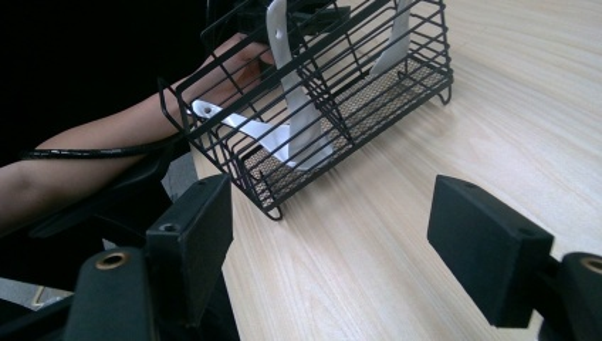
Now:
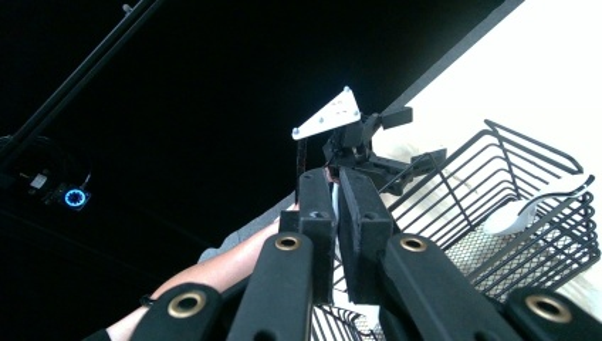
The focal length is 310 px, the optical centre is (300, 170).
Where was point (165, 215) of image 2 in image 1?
hidden
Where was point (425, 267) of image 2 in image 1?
on the gripper
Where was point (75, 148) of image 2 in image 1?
out of view
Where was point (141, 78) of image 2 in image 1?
out of view
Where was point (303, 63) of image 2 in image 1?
out of view
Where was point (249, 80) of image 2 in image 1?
out of view
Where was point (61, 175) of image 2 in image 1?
out of view
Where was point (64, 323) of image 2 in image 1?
out of view
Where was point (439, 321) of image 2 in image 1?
on the gripper
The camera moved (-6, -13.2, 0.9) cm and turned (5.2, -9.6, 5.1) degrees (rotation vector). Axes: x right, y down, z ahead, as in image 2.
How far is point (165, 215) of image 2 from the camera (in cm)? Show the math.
Same point in image 1: hidden, so can't triangulate
Depth: about 124.5 cm
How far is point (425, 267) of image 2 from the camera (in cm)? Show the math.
Same point in image 1: it moves with the camera, so can't triangulate
Depth: about 6.1 cm
